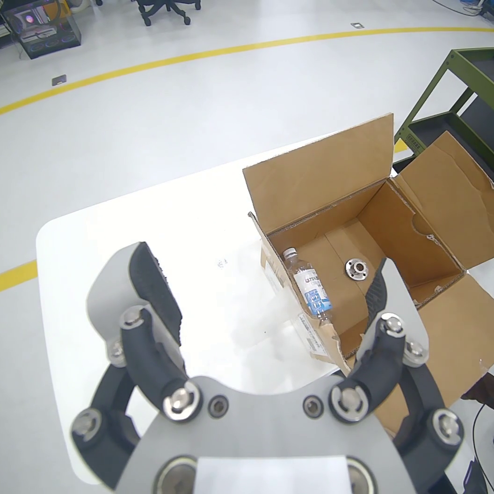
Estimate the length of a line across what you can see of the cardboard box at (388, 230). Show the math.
Real size ~ 43.1 cm
Edges: (336, 134), (472, 383)
Size in pixels = sqrt((472 - 336)**2 + (383 - 134)**2) = 284 px
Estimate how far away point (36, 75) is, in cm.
157.7
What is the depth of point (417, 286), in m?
0.497
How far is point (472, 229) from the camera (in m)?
0.377
